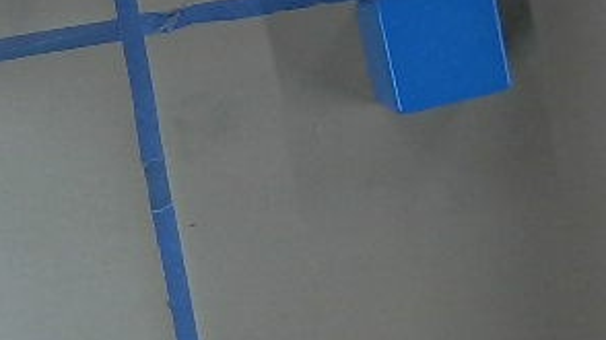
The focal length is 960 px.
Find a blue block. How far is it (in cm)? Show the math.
Position in the image: (435, 52)
Edges: (368, 60), (501, 31)
Apparent size = sqrt((501 - 368)**2 + (60 - 31)**2) = 136 px
True size ~ 5.8 cm
Depth = focal length * true size / apparent size = 960 * 5.8 / 136 = 40.9 cm
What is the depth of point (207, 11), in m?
0.434
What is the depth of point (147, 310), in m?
0.451
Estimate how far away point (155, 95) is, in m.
0.438
